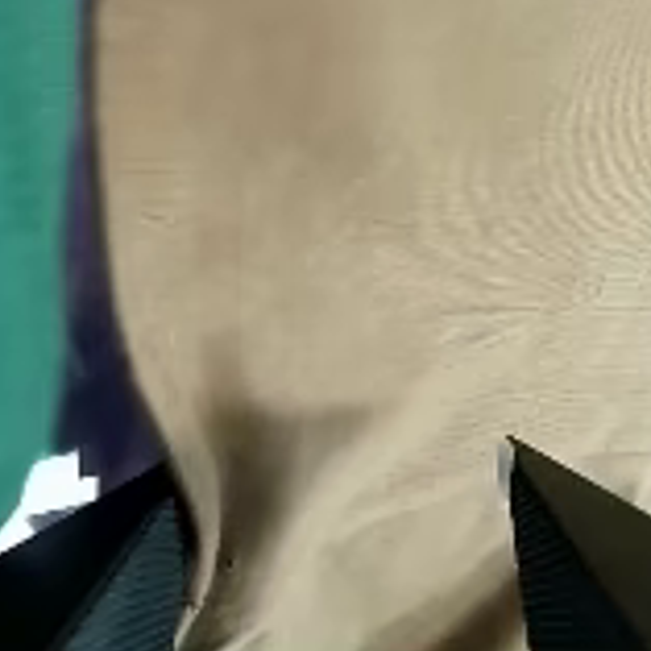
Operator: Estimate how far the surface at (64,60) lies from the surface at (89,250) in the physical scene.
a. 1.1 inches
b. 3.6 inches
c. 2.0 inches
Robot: a.
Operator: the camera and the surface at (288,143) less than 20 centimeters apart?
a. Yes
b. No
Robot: a.
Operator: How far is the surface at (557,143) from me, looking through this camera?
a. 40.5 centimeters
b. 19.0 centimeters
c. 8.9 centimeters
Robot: b.
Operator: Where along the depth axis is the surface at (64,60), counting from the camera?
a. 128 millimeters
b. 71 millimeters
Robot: a.
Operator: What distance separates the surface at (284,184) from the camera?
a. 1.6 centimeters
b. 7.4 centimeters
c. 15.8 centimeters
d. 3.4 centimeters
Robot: c.
